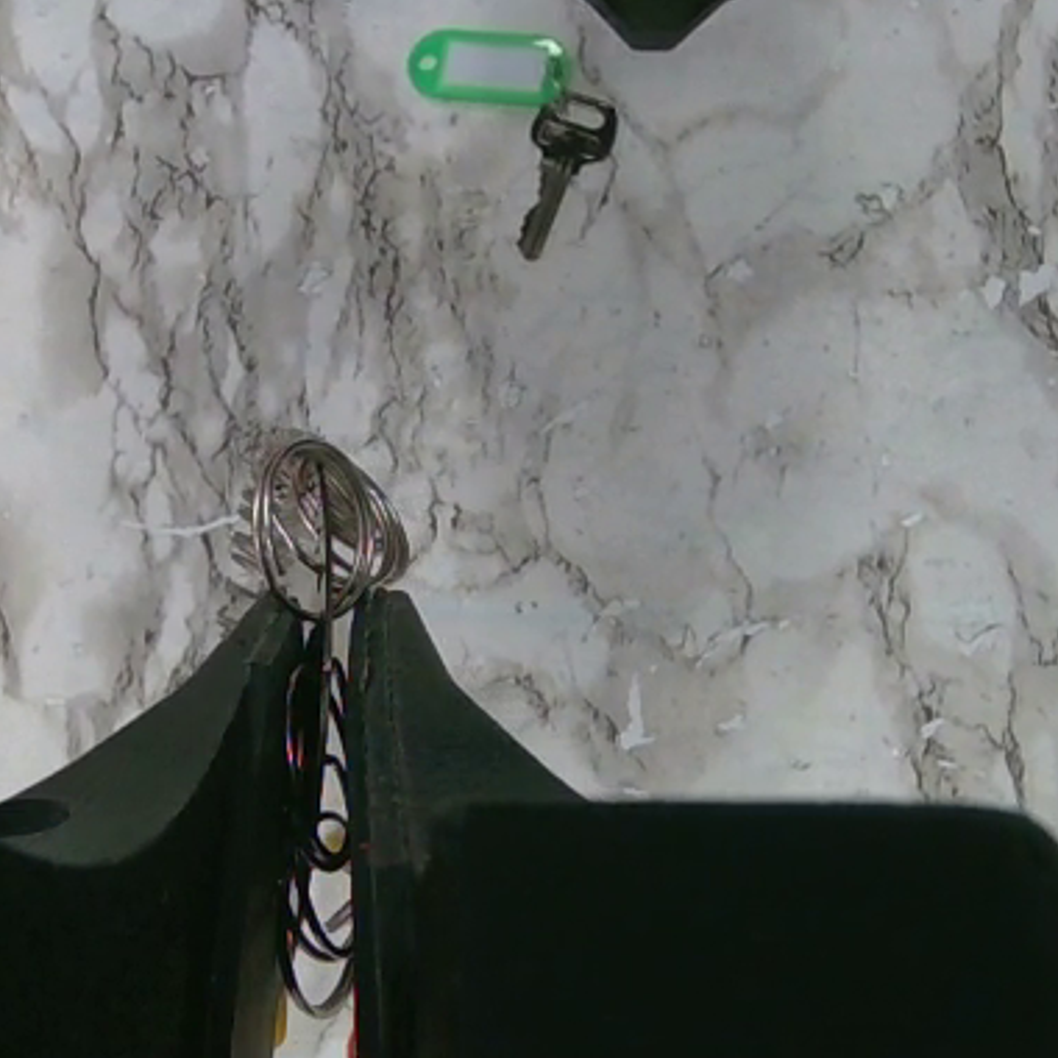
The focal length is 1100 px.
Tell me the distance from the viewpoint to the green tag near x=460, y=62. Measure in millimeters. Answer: 329
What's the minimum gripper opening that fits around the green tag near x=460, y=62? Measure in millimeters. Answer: 22
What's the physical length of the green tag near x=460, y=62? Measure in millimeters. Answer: 48
